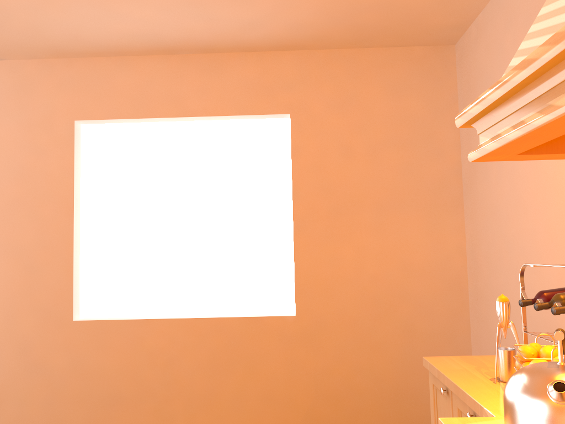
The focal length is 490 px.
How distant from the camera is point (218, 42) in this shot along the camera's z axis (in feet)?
10.5

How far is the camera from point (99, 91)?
3379 millimetres

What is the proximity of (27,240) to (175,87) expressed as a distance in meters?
1.45

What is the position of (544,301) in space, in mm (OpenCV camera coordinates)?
(960, 327, 1795)

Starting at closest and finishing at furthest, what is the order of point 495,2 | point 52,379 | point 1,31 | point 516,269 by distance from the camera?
point 516,269 < point 495,2 < point 1,31 < point 52,379

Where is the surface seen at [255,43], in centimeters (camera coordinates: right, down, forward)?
(-18, -112, 324)

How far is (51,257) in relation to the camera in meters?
3.30

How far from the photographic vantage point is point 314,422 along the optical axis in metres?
3.18

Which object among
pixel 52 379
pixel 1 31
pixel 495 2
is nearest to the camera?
pixel 495 2

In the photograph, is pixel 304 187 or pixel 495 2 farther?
pixel 304 187

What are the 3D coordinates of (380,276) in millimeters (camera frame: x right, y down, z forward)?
(648, 425, 3238)

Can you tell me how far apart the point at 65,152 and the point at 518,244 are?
288 cm

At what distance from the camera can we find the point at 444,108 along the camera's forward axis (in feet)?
10.9

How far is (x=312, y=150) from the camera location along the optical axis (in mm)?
3314

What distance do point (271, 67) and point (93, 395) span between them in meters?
2.50

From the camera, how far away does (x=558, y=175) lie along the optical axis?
2099 mm

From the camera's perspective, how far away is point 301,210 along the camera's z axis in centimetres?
328

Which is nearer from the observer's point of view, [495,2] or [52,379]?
[495,2]

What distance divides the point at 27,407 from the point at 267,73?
8.99ft

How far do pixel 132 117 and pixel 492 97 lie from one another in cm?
277

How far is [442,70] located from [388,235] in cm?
119

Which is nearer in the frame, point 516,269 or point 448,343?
point 516,269

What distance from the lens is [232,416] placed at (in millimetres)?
3190
